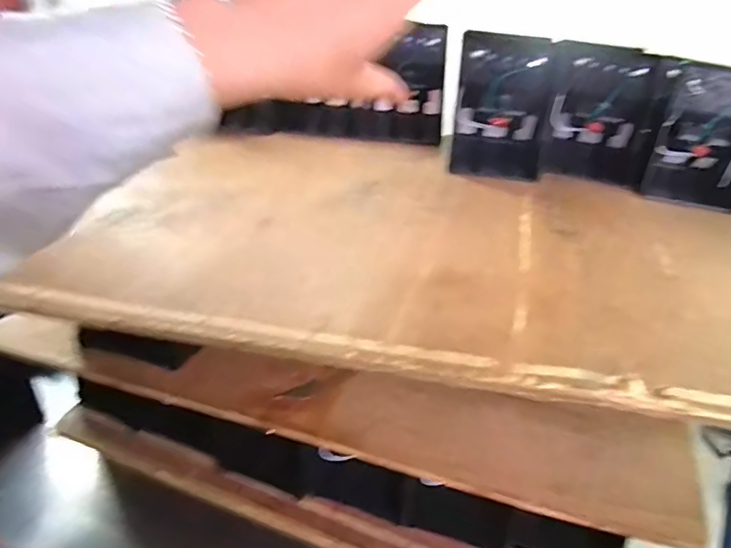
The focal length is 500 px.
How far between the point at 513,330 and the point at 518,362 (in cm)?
2.9

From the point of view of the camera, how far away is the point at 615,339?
258mm

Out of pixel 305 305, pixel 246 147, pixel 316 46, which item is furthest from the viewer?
pixel 246 147

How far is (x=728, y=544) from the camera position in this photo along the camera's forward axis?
0.44 meters

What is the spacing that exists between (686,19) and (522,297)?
61.2cm

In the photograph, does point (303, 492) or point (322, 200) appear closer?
point (322, 200)

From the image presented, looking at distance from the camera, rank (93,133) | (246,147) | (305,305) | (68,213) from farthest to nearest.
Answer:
(246,147) → (305,305) → (68,213) → (93,133)

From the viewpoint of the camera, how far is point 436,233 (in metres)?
0.38

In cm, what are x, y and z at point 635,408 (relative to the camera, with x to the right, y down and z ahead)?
(12.9, 6.5, 22.0)

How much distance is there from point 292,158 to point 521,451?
14.28 inches

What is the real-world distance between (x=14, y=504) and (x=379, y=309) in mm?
515

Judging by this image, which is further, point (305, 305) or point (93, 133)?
point (305, 305)

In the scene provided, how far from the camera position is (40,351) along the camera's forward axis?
0.48 metres

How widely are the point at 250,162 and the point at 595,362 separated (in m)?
0.39

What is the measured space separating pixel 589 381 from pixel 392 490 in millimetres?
315

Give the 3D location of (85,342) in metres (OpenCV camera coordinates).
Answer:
(-0.232, 0.058, 0.474)

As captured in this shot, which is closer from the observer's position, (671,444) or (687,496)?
(687,496)

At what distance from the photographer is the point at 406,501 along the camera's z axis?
1.584 feet

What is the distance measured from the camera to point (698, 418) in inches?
8.31

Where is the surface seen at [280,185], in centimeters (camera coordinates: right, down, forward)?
(-7.2, -7.9, 46.5)

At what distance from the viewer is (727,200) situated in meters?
0.45

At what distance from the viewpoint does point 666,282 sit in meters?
0.32

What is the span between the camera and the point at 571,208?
42.6cm
